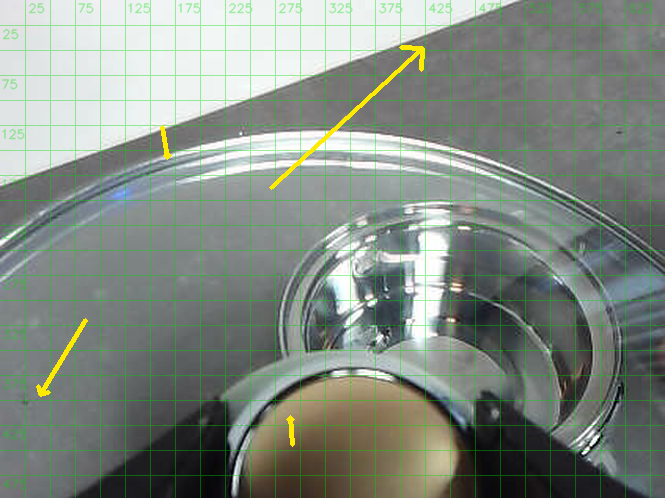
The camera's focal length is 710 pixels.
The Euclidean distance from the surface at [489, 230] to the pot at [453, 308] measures 8.6 centimeters.
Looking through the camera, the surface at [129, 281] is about 71.2 centimeters away.
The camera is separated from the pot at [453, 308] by 59.7 centimeters.
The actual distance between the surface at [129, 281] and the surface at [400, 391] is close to 63.5 centimeters.
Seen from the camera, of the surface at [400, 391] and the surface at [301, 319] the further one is the surface at [301, 319].
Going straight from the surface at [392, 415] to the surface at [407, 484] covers 1.1 centimeters.
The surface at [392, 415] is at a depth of 11.1 centimeters.
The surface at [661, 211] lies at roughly 74.1 centimeters from the camera.
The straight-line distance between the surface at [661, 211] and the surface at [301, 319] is 44.0 centimeters.
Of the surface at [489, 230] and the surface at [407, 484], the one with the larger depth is the surface at [489, 230].
